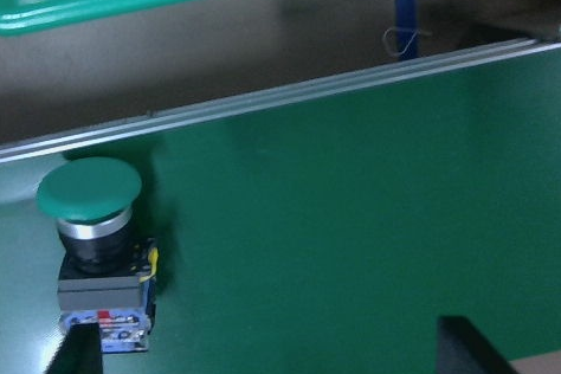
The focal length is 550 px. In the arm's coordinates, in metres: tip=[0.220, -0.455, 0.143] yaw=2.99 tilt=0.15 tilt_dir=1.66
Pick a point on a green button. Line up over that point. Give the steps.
Green button: pixel (86, 189)
Going straight down, the gripper lands at: (246, 222)
Offset right in the picture ≈ -0.062 m
Offset up in the picture ≈ 0.024 m
Picture right, in the arm's axes = (cos(yaw), sin(yaw)) = (cos(2.99), sin(2.99)) = (-0.989, 0.151)
Picture up, in the arm's axes = (-sin(yaw), cos(yaw)) = (-0.151, -0.989)
Move = offset right · picture right + offset up · picture up = -0.062 · (-0.989, 0.151) + 0.024 · (-0.151, -0.989) = (0.058, -0.033) m
Target = tip + move = (0.220, -0.455) + (0.058, -0.033) = (0.278, -0.488) m
Length of the move = √(0.058² + (-0.033)²) = 0.067 m
Lined up before moving (within 0.02 m)? 0.067 ≥ 0.02, so no
